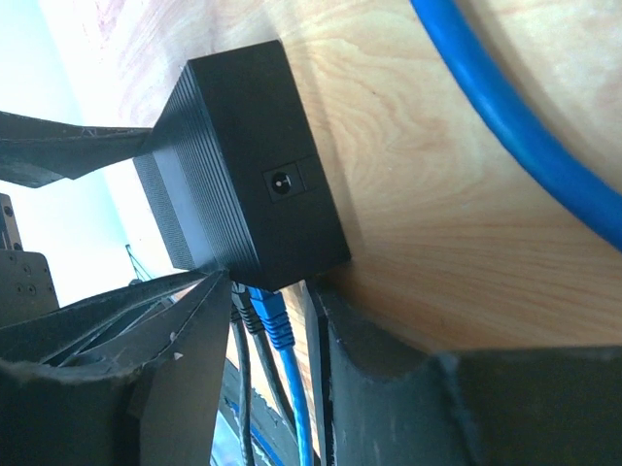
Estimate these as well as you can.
Operator: How far off is the point at 377,119 from whoever took this picture? (Unit: centimetres)
Robot: Roughly 9.6 centimetres.
Operator: Let me know the depth of the point at 371,169. (Unit: centimetres)
Robot: Around 10.4 centimetres.
Operator: Checking: how far is the point at 512,27 from my camera right now? (Unit: centimetres)
Robot: Its depth is about 6.5 centimetres.
Operator: Please report how much more distance separates the camera from the point at 17,54 than from the point at 400,219. (Unit: centimetres)
Robot: Around 51.0 centimetres deeper.
Operator: Is the point at 3,214 more in the foreground than the point at 258,389? (yes/no)
Robot: yes
